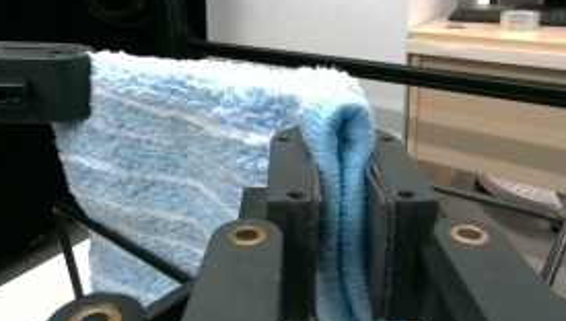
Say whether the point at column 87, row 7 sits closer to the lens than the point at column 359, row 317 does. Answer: No
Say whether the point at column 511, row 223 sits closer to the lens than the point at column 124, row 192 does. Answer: No
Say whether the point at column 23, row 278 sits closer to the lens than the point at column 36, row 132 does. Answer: Yes
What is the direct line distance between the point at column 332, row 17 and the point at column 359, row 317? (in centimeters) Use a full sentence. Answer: The 3D distance between the point at column 332, row 17 and the point at column 359, row 317 comes to 140 cm.
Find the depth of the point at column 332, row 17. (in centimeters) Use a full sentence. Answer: Measured from the camera, the point at column 332, row 17 is 140 cm away.
